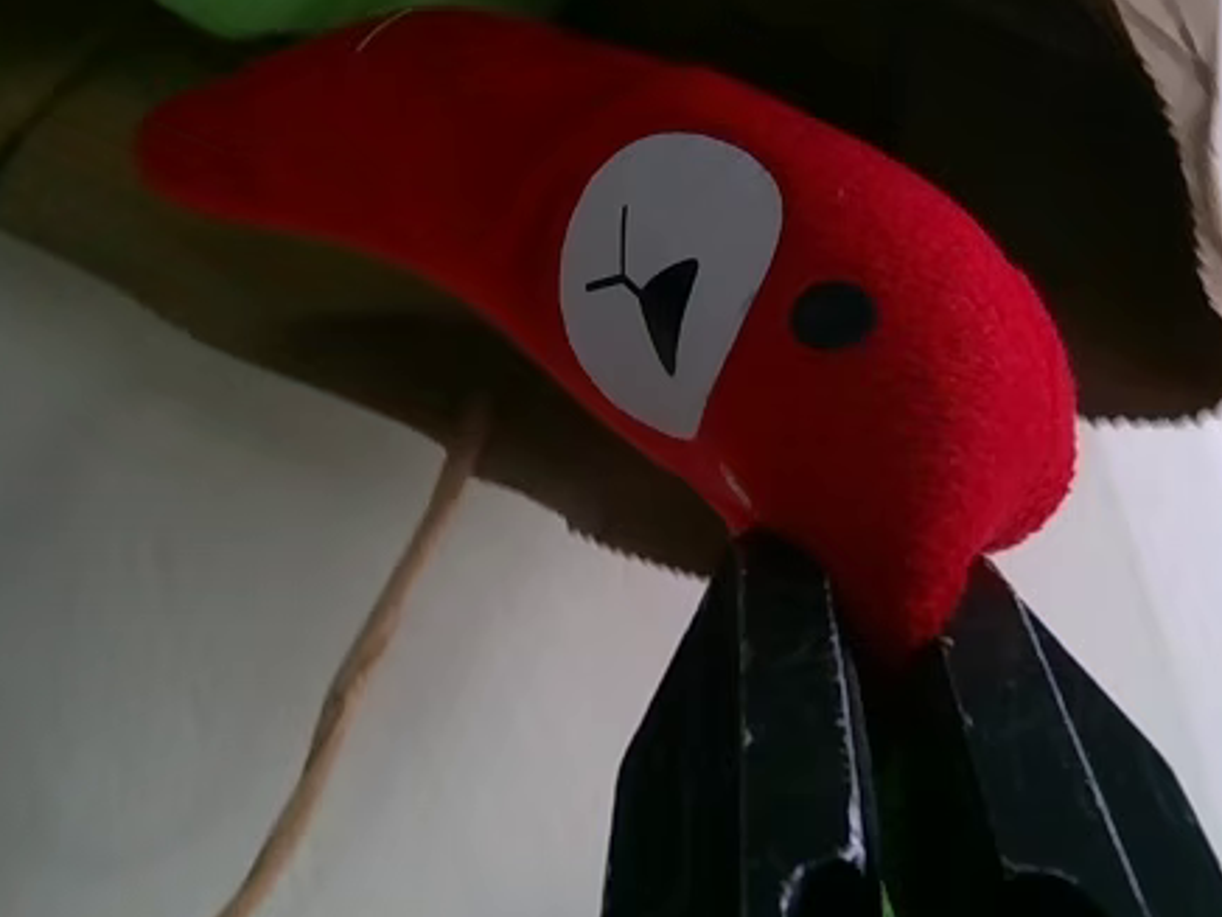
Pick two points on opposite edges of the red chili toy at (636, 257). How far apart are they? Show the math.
Actual size ≈ 3.3 cm
Endpoints: (558, 379), (746, 87)
Size in pixels = sqrt((746 - 558)^2 + (379 - 87)^2) = 347 px
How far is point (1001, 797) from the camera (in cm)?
6.3
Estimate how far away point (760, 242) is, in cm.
9.2
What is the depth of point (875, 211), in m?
0.089
